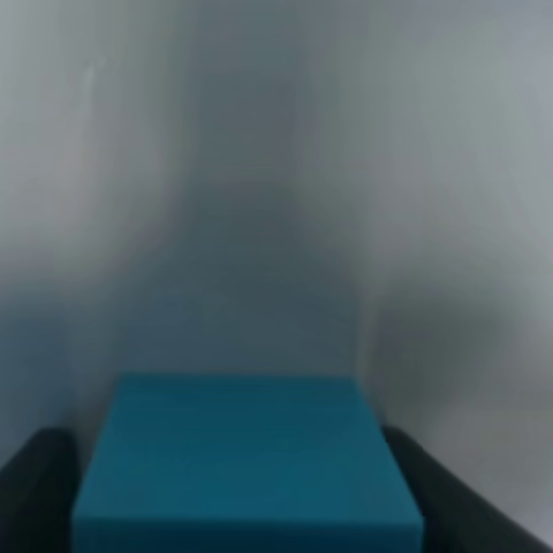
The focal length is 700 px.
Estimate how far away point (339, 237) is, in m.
0.108
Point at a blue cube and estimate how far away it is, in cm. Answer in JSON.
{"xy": [210, 463], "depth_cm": 9.1}
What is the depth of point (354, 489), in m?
0.089
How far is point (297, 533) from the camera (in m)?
0.082
